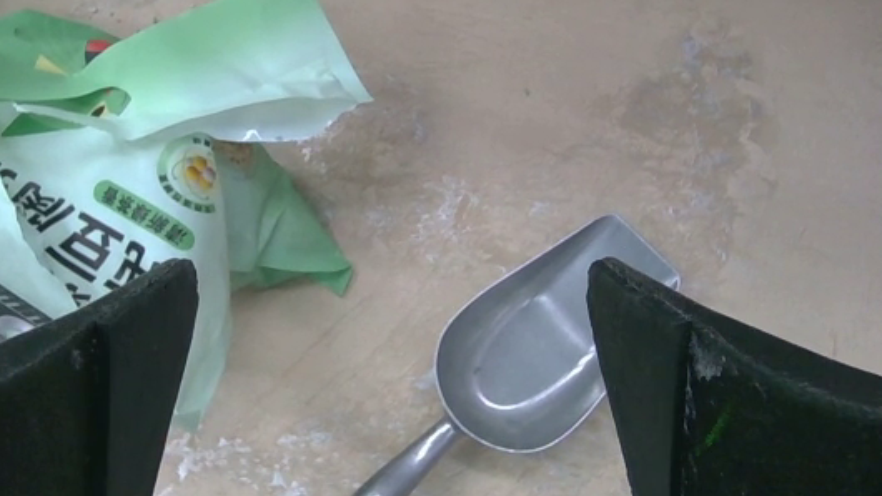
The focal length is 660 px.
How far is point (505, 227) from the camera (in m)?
0.39
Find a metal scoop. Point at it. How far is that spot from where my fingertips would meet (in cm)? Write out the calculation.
Where the fingertips would meet: at (392, 271), depth ≈ 15.0 cm
Metal scoop: at (516, 372), depth ≈ 36.2 cm
Ahead = object depth - fingertip depth = 36.2 - 15.0 = 21.2 cm
Right of the fingertips ≈ 6.7 cm
Down from the fingertips ≈ 7.8 cm
Distance = √(ahead² + right² + down²) = √(21.2² + 6.7² + 7.8²) = 23.6 cm
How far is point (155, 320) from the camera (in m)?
0.12
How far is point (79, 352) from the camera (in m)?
0.10
